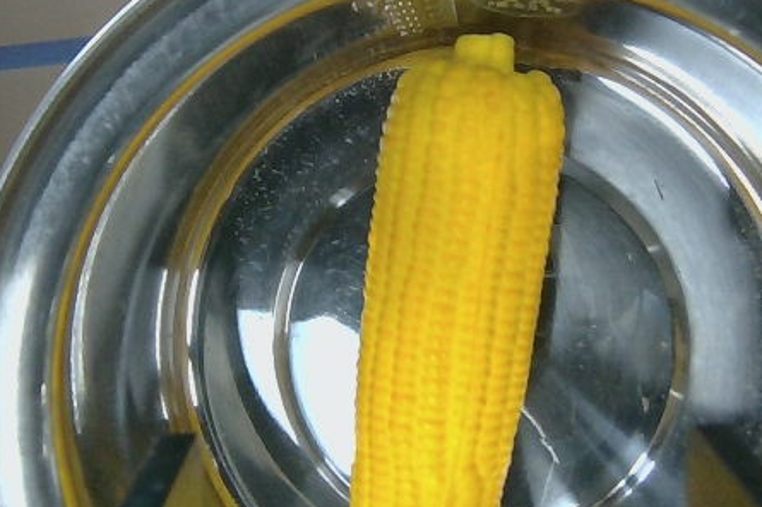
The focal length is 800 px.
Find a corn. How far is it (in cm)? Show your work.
Location: (473, 125)
Edges: (365, 293), (537, 315)
Size in the image = √((537 - 365)² + (315 - 293)²) = 173 px
Real size ≈ 5.0 cm
Distance from the camera = focal length × real size / size in the image = 800 × 5.0 / 173 = 23.1 cm
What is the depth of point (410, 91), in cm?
22.9
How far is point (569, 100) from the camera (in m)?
0.251
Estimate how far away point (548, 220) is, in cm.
23.3
